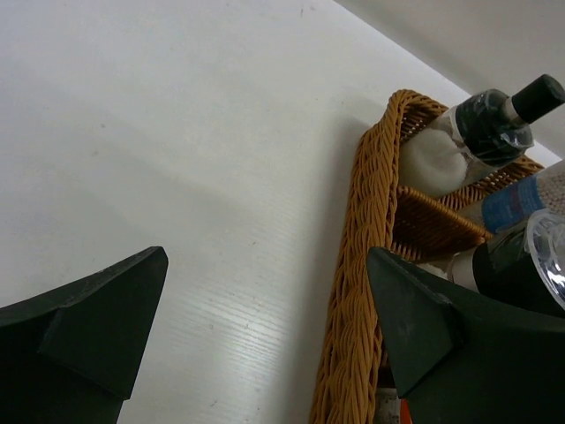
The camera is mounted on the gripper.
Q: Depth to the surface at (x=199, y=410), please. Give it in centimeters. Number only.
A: 20.3
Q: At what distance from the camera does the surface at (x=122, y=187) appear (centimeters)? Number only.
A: 23.8
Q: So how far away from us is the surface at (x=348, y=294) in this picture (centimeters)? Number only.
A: 24.9
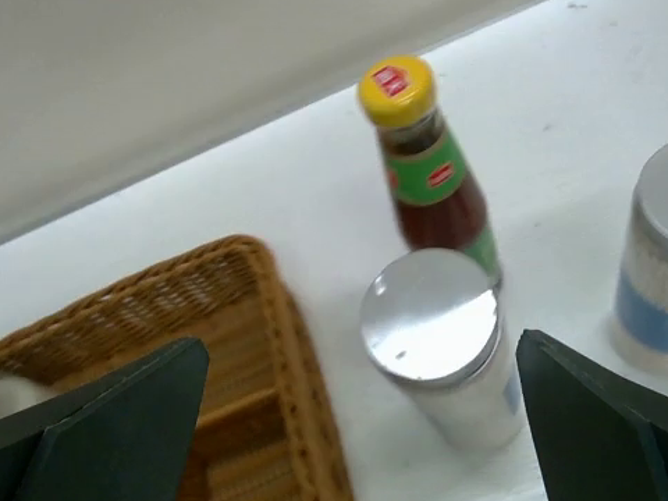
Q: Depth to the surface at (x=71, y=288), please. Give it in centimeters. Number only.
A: 52.8
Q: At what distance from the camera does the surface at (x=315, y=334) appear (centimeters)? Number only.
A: 40.5
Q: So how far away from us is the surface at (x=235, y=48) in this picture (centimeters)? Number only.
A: 51.0
